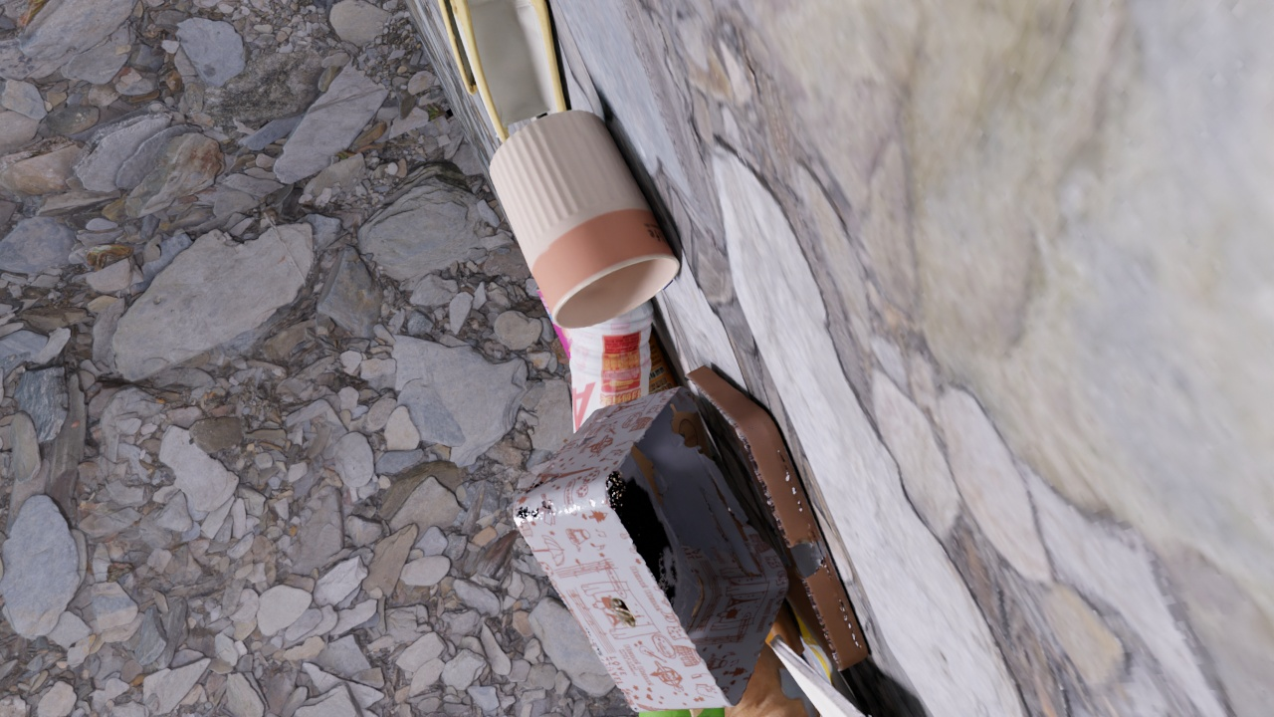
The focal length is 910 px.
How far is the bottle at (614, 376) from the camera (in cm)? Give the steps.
Edge pixels: (649, 302), (574, 432)
Real size ≈ 12.4 cm
Size in pixels = √((649 − 574)² + (432 − 302)²) = 150 px
Depth = focal length × real size ÷ size in pixels = 910 × 12.4 ÷ 150 = 75.2 cm
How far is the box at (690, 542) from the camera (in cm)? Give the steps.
Edge pixels: (617, 404), (746, 716)
Real size ≈ 21.4 cm
Size in pixels = √((746 − 617)² + (716 − 404)²) = 338 px
Depth = focal length × real size ÷ size in pixels = 910 × 21.4 ÷ 338 = 57.6 cm
